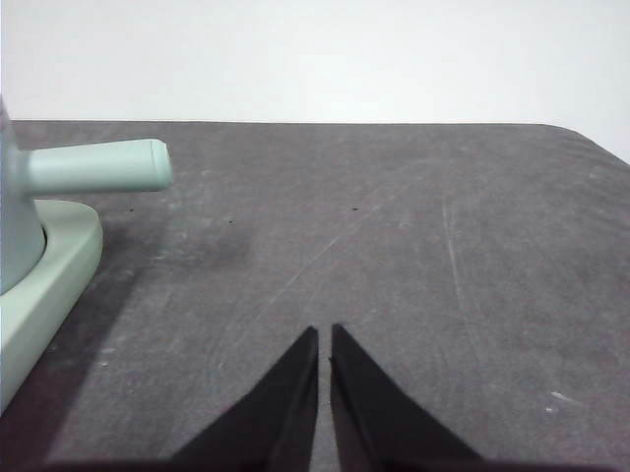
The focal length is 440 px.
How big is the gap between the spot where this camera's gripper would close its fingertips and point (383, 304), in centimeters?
21.5

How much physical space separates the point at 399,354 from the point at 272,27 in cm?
52.9

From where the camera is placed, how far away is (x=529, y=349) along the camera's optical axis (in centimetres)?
29.7

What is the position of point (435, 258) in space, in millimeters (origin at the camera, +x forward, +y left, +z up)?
(387, -98, -21)

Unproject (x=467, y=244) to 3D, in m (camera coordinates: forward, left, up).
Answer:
(0.407, -0.132, -0.009)

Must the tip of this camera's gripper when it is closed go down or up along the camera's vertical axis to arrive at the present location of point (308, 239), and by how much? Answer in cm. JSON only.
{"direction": "up", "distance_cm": 2.5}

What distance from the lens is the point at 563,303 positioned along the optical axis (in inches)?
13.33

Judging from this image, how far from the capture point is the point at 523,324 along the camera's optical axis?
0.318 metres

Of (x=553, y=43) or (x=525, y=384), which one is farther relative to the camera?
(x=553, y=43)

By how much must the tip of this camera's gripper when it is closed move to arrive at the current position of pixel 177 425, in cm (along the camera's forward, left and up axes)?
(11.9, 8.0, -7.4)

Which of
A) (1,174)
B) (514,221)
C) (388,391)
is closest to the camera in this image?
(388,391)

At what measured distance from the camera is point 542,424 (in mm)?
249

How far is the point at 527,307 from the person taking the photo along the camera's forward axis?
1.093 feet

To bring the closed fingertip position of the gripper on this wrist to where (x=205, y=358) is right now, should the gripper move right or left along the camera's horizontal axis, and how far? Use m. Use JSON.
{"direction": "left", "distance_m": 0.076}

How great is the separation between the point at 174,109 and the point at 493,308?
56.8cm

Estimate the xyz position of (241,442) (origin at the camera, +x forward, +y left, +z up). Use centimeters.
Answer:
(7.0, 1.3, -3.3)

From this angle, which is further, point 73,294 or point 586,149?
point 586,149

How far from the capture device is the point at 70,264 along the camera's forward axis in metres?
0.278

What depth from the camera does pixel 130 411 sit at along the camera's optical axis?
249mm

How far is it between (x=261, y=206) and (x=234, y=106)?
0.298 metres

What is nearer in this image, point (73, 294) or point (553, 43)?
point (73, 294)

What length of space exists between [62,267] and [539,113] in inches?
27.62

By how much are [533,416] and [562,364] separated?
2.05 inches

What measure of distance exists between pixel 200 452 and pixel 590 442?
0.249 meters

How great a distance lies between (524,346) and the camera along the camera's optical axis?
11.76 inches

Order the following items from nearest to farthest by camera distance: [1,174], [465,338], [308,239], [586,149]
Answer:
[1,174] < [465,338] < [308,239] < [586,149]

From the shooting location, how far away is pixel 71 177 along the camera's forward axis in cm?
25.5
